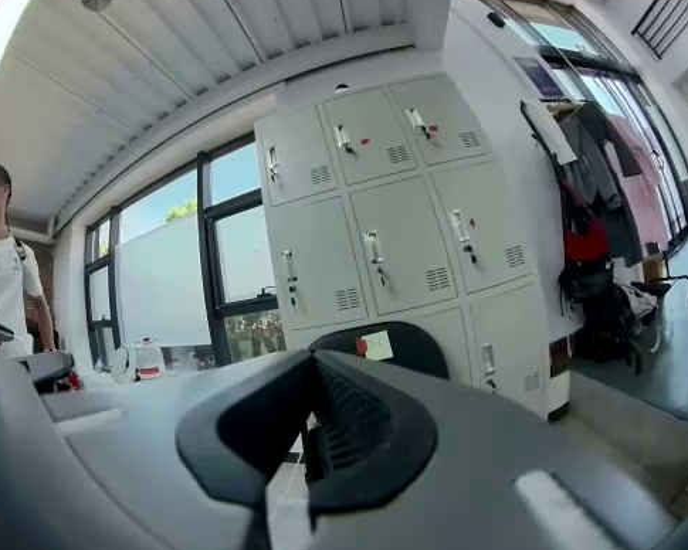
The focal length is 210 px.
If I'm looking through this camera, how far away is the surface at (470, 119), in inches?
25.7 inches
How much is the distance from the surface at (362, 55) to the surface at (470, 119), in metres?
1.283 metres
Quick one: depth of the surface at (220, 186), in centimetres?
165.0 centimetres
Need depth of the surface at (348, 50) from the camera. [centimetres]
110.9 centimetres
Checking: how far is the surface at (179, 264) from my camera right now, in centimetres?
163.8 centimetres
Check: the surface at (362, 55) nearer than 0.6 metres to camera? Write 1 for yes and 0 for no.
0
